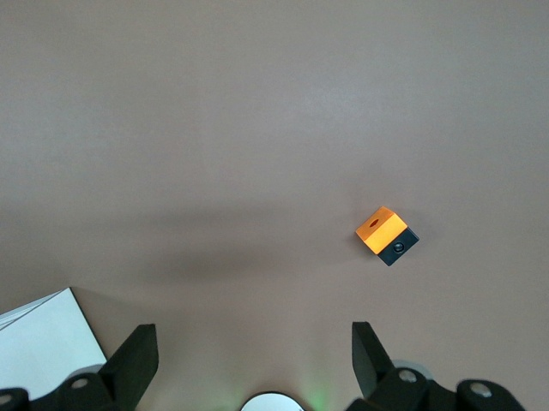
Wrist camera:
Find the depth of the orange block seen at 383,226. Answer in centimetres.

55 centimetres

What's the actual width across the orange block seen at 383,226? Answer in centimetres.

7 centimetres

